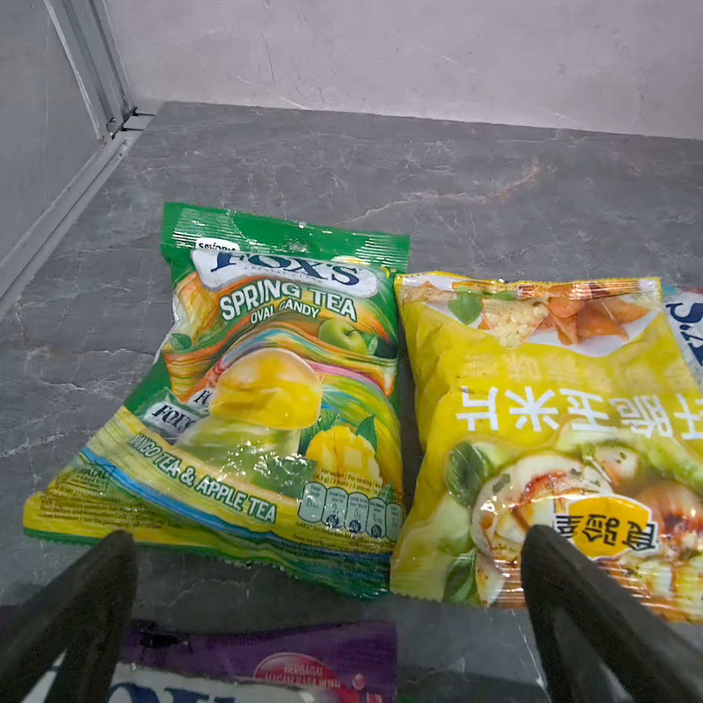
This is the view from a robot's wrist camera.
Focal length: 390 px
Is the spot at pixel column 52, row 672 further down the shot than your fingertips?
Yes.
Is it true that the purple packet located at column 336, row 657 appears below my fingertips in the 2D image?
Yes.
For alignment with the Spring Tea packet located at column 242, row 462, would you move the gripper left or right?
I'm going with left.
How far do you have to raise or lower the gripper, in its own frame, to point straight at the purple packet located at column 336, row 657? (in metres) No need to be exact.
Move the gripper 0.05 m down.
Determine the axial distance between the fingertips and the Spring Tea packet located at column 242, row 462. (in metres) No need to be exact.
About 0.04 m, forward only.
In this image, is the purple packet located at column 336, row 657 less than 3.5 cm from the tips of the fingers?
no
